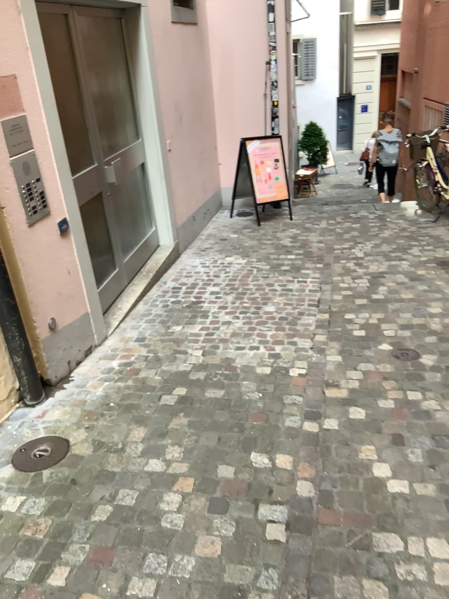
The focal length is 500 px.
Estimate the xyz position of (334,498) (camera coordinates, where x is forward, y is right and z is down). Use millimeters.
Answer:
(2006, 444, 822)

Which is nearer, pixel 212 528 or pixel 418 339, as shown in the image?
pixel 212 528

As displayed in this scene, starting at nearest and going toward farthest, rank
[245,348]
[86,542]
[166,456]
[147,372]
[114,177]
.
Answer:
1. [86,542]
2. [166,456]
3. [147,372]
4. [245,348]
5. [114,177]

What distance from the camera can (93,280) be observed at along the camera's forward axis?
12.8ft

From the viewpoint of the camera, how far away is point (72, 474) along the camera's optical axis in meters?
2.20

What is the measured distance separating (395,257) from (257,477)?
3448mm

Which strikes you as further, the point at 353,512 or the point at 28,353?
the point at 28,353

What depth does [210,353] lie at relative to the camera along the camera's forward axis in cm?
334

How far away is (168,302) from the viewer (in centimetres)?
430

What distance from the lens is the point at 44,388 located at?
2.90m

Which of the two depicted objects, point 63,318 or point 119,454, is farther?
point 63,318

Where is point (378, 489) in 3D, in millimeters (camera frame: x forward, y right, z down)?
(2041, 633, 798)

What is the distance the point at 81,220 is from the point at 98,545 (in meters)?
2.47

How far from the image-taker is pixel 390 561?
68.0 inches

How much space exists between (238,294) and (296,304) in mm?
557

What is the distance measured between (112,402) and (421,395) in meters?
1.67

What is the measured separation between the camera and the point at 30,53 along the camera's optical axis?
264 centimetres

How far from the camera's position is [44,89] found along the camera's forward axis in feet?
9.32

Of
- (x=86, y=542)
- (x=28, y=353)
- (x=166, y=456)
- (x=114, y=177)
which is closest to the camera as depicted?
(x=86, y=542)

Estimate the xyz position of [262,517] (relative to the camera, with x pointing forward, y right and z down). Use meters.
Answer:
(1.92, 0.15, 0.86)

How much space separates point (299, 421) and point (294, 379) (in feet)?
1.45

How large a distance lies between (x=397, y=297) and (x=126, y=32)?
345 centimetres

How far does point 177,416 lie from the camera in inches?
103
